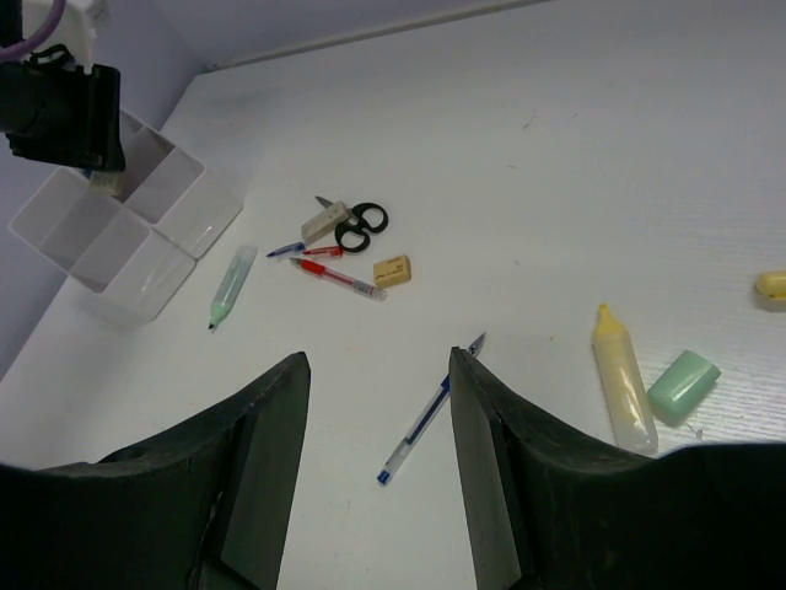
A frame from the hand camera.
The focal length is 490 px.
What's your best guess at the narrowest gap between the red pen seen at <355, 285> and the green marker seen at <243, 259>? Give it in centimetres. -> 6
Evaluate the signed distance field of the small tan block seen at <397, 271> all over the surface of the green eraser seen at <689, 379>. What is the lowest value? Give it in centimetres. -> 21
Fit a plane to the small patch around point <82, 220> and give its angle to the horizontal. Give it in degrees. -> 78
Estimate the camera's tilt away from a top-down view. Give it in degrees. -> 39
